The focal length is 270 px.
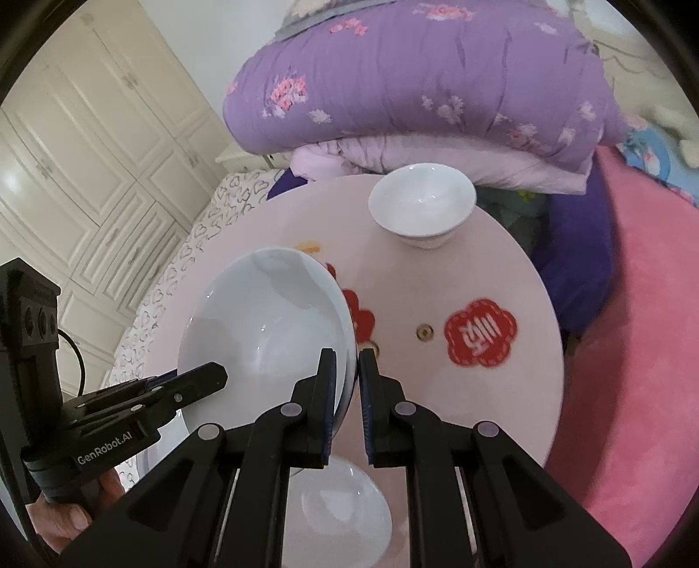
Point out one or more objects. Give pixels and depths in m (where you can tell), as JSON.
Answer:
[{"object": "small white bowl", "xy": [421, 205], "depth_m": 0.296}, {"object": "pink blanket", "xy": [633, 349]}]

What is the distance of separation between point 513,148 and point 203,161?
1.889m

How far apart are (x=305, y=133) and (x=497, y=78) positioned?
435mm

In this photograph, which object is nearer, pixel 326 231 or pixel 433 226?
pixel 433 226

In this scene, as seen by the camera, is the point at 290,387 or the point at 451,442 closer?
the point at 451,442

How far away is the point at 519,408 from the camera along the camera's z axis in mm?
177

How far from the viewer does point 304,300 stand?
0.519 ft

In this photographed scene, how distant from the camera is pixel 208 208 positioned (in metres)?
1.428

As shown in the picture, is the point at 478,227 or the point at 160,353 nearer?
the point at 478,227

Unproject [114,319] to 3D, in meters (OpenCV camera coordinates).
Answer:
(-1.540, 0.223, 1.310)

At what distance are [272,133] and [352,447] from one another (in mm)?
671

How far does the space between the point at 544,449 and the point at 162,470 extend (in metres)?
0.256

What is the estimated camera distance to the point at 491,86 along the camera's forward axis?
29.0 centimetres

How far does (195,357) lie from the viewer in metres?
0.151

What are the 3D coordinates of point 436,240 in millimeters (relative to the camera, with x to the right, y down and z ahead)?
(94, -46, 258)

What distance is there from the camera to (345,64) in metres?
0.386

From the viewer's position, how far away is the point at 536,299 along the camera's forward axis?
0.715 feet

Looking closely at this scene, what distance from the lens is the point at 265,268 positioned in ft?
0.499
